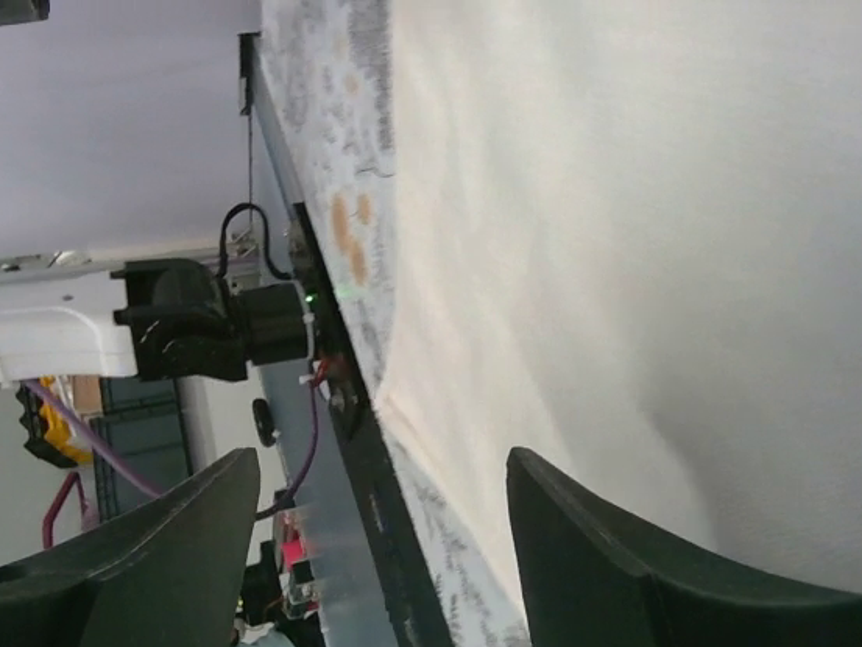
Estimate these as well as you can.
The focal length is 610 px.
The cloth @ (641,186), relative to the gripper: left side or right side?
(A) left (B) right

B

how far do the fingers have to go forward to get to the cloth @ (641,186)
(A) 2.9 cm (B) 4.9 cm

B

